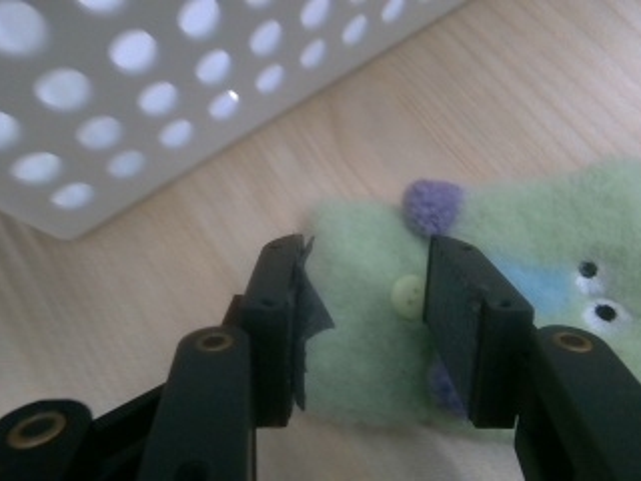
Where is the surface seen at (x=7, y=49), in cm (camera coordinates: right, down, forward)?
(-4.9, -3.0, 6.8)

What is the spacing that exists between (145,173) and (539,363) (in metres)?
0.10

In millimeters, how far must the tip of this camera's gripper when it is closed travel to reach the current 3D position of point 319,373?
29

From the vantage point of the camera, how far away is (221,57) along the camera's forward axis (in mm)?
98

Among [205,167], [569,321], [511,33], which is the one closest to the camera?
[569,321]

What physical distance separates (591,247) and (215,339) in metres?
0.10

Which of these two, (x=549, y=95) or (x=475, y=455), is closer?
(x=475, y=455)

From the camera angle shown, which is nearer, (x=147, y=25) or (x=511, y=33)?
(x=147, y=25)

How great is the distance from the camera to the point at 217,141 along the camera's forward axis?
128mm

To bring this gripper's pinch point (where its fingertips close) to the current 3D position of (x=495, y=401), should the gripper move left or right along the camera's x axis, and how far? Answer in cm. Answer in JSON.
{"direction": "right", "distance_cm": 1.8}

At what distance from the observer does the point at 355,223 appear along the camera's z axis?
127 millimetres

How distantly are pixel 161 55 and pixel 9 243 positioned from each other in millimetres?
84

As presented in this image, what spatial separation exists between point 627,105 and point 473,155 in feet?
0.20

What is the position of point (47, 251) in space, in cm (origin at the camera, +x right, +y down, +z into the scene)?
(-8.1, 0.3, 12.9)

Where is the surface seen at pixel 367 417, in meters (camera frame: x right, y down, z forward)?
(0.012, 0.046, 0.112)

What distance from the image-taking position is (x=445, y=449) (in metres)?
0.12

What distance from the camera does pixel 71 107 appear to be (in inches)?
3.28

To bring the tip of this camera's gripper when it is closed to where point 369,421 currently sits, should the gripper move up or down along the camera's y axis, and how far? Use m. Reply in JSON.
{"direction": "down", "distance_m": 0.041}

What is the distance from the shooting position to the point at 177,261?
12.9cm

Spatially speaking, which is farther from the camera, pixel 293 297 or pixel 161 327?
pixel 161 327

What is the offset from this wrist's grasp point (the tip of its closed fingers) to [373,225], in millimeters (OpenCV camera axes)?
(5, -11, 15)

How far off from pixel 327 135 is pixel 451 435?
0.10m

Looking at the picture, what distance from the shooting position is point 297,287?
0.286ft

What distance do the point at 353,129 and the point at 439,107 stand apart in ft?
0.10

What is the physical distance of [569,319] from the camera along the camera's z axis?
0.10 meters

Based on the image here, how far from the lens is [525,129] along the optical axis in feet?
0.48

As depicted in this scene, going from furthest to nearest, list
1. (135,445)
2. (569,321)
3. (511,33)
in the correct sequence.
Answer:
(511,33) > (569,321) > (135,445)
